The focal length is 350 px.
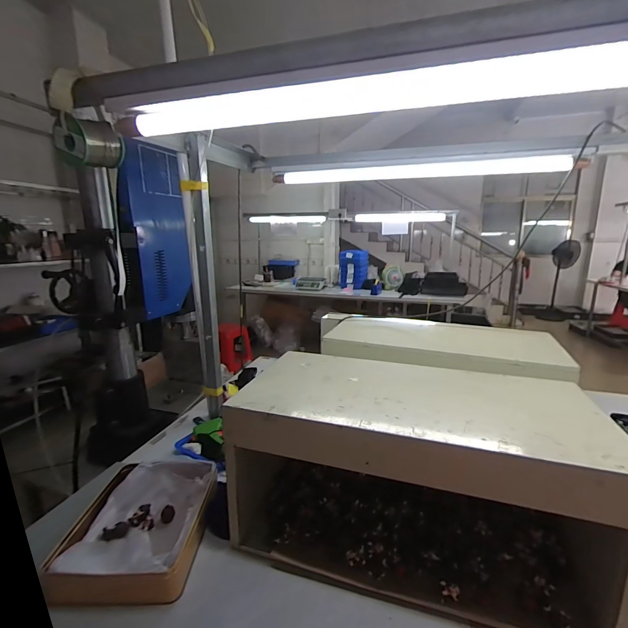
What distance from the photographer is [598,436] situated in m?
0.484

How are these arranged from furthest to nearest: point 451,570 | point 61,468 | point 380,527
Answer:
point 61,468 → point 380,527 → point 451,570

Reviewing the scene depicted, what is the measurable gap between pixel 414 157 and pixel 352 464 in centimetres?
86.4

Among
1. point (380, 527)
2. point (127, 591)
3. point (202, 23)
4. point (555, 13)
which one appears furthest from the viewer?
point (202, 23)

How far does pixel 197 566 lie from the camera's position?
57.8cm

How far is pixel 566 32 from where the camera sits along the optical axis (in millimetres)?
348

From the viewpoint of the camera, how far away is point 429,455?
0.504 m

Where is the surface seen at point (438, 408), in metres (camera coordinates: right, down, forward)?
(0.198, 0.150, 0.554)

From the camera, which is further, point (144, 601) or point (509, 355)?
point (509, 355)

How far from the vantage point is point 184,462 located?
735 millimetres

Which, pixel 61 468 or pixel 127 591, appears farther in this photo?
pixel 61 468

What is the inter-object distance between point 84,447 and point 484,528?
1.017 m

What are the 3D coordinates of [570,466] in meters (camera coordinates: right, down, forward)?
(0.318, 0.189, 0.432)

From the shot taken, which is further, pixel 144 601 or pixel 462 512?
pixel 462 512

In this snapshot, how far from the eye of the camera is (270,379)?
65.4cm

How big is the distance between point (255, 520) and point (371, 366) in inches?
14.50

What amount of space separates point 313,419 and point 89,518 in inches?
18.75

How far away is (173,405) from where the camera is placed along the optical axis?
3.981 ft

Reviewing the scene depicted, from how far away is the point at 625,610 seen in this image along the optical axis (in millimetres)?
443

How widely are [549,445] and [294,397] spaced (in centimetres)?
36.7

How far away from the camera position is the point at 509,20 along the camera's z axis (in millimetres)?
352

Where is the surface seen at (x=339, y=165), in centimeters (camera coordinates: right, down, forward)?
(8.1, -47.4, 111.3)

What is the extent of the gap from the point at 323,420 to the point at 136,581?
357 mm
